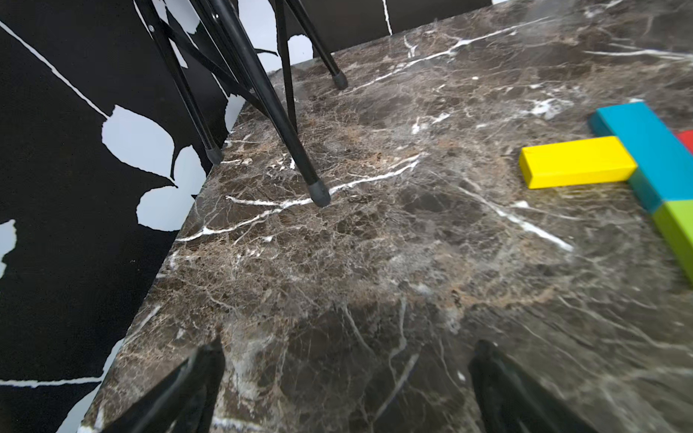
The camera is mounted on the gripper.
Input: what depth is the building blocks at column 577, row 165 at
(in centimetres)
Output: 18.6
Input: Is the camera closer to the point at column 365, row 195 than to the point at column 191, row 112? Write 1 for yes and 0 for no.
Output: 1
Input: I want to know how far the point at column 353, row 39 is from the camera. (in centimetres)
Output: 45.5
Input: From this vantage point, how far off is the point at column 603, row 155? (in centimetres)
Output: 18.4
